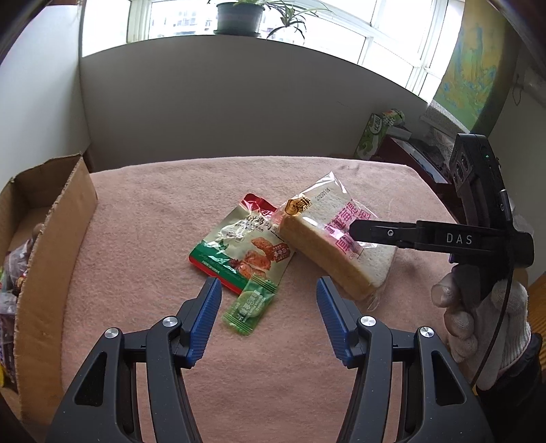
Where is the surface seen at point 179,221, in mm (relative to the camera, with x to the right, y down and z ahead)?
(-87, -5, 191)

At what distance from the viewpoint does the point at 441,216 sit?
0.978ft

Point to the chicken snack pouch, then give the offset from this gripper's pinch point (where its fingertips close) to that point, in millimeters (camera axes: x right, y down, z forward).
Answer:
(239, 245), offset (-25, -18, 46)

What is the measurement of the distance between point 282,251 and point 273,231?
0.020 meters

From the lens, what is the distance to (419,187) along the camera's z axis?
34.7cm

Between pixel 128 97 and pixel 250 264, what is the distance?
0.641 metres

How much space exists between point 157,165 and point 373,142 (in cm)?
85.3

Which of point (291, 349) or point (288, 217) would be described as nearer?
point (291, 349)

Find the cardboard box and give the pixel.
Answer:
(52, 245)

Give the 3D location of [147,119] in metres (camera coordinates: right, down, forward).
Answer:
(-0.381, -0.338, 0.516)

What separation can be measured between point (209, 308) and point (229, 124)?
0.674 meters

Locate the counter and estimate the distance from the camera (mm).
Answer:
(136, 238), 169 mm

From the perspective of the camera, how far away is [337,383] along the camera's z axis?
11.7 cm

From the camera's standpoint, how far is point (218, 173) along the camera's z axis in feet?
0.819

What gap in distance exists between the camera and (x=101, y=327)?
0.109 meters

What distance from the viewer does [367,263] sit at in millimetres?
157

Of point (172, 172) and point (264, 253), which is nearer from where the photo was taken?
point (264, 253)

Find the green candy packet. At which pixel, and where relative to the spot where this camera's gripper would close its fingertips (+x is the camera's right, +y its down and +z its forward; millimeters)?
(250,303), offset (-14, 23, 20)

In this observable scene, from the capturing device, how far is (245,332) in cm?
13.8

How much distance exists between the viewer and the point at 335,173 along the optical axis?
29.8cm
